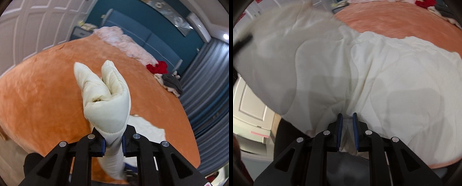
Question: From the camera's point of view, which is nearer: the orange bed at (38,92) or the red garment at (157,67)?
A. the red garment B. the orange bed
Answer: B

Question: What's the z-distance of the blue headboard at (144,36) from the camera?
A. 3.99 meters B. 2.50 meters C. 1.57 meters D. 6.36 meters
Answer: C

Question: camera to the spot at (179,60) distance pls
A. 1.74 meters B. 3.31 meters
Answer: A

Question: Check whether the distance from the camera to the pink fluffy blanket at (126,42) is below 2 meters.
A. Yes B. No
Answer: A

